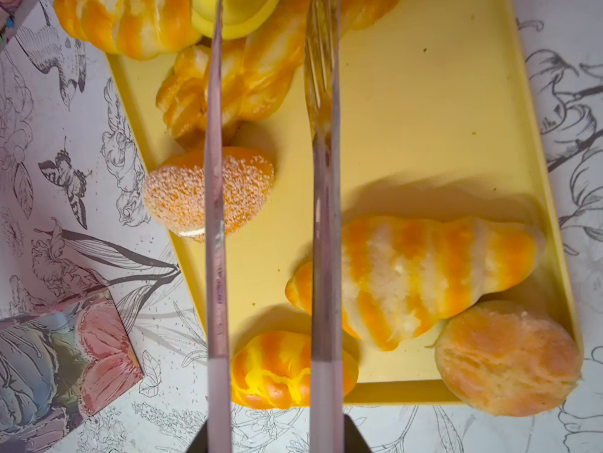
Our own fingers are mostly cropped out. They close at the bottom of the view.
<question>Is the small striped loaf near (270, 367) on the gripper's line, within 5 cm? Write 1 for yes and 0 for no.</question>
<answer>0</answer>
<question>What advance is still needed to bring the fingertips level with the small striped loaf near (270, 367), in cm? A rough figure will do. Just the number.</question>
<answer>11</answer>
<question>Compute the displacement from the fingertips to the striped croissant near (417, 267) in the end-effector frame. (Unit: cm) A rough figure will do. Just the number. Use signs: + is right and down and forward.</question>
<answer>[8, -1, 9]</answer>
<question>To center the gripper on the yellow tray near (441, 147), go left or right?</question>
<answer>right</answer>
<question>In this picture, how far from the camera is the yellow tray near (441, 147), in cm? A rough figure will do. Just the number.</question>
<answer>18</answer>
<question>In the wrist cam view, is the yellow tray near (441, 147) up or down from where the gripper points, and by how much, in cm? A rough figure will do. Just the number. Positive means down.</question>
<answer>-6</answer>
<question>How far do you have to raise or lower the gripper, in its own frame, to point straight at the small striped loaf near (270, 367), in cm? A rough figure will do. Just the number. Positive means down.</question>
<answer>9</answer>
